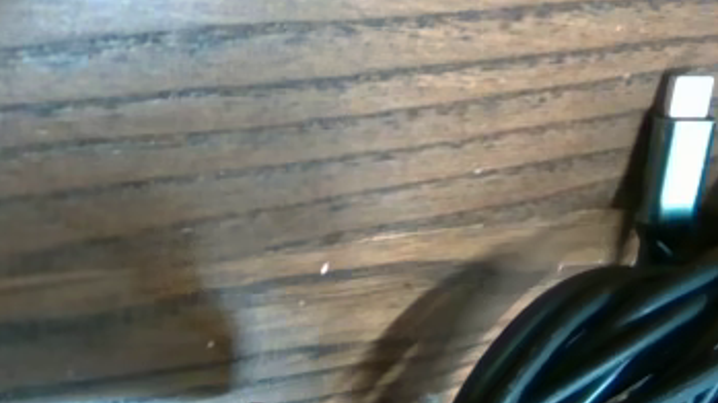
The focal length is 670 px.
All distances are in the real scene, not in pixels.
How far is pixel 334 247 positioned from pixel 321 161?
0.015m

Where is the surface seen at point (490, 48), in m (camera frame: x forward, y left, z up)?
(0.096, -0.019, 0.022)

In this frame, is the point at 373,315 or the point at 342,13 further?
the point at 373,315

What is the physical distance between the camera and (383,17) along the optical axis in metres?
0.085

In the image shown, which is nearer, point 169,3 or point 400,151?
point 169,3

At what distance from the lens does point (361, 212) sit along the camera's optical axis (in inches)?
3.85

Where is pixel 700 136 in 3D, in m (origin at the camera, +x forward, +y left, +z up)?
(0.125, -0.064, 0.012)

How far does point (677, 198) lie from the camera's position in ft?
0.426

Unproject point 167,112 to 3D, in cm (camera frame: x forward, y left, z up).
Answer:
(7.6, 2.2, 1.0)

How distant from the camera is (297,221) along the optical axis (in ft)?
0.304

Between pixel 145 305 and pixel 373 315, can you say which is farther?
pixel 373 315

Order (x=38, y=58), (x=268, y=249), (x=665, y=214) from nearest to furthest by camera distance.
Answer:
(x=38, y=58) < (x=268, y=249) < (x=665, y=214)

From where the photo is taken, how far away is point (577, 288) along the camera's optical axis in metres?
0.118

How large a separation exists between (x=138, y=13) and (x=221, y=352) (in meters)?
0.050

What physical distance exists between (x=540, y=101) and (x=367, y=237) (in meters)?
0.035

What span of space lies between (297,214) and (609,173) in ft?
0.213

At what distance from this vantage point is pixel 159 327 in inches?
3.50

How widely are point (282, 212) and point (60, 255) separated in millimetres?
28

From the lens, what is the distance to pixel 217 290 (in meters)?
0.091

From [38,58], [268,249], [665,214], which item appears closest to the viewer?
[38,58]

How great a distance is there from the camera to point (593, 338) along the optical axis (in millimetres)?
118

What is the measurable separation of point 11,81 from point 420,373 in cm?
8.6

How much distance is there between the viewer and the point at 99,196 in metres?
0.076
